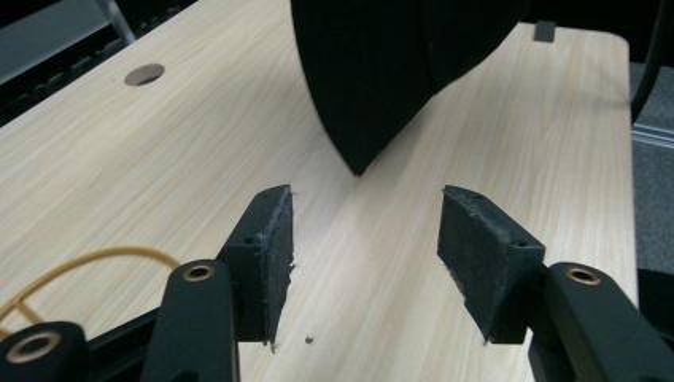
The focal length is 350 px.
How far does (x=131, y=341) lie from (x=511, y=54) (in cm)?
43.7

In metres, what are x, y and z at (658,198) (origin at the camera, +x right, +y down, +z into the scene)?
(0.943, 0.020, 1.004)

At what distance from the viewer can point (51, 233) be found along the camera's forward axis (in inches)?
11.00

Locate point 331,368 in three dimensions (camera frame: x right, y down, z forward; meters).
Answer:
(-0.003, 0.103, 0.201)

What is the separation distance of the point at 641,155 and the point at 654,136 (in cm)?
11.2

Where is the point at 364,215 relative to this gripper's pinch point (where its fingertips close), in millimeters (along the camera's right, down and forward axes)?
(12, 11, 151)

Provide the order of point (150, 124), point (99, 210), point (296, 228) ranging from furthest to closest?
1. point (150, 124)
2. point (99, 210)
3. point (296, 228)

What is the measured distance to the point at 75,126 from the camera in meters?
0.368

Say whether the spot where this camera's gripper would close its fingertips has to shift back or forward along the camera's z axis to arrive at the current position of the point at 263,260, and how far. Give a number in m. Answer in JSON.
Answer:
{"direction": "back", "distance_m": 0.040}

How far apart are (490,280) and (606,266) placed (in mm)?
208

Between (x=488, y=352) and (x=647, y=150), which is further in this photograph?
(x=647, y=150)

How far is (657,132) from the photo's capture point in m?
1.153

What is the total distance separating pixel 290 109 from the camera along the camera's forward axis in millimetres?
354

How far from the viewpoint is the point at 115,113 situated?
376 millimetres

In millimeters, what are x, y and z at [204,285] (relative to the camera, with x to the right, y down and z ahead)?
(-24, 17, 63)

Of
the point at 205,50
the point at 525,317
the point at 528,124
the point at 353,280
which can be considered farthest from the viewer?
the point at 205,50

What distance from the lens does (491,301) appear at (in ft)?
0.252

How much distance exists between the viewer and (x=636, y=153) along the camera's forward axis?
1114 mm

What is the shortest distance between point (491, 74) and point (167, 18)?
227.2cm

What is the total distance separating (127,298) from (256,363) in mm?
106

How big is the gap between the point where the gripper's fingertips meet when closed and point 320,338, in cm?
13.0

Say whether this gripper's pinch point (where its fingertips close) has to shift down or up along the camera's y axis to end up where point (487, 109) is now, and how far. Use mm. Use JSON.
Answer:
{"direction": "up", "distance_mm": 87}

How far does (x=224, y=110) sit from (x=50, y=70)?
1804 millimetres

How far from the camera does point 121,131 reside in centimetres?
35.5

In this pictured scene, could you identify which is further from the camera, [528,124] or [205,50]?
[205,50]

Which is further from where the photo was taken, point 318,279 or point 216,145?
point 216,145

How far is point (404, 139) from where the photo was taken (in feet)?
1.028
